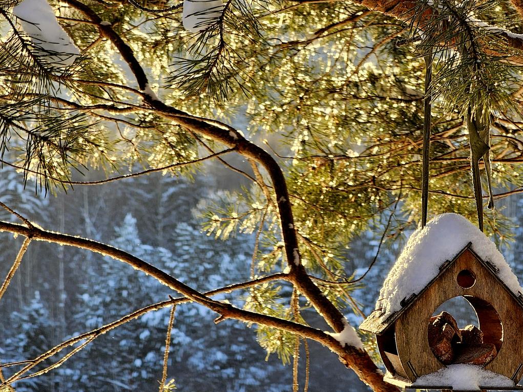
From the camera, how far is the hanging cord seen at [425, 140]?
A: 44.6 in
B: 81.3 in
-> A
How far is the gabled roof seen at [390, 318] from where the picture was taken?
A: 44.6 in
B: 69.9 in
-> A
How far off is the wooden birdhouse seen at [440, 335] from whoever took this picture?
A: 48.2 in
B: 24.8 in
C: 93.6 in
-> A
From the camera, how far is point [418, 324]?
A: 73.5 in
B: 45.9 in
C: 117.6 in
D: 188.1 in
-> B
